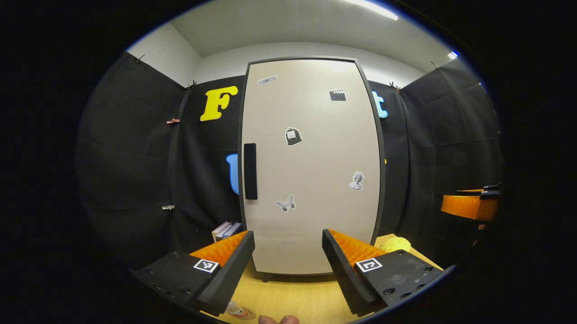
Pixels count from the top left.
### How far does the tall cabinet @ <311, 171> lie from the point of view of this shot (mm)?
349 mm.

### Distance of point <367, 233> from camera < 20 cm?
No.

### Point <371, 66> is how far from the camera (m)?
0.860 m.

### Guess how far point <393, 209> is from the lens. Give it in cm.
77.2 cm.

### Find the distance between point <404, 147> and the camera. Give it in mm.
768 mm.

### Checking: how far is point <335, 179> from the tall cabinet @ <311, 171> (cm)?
6.5 cm.

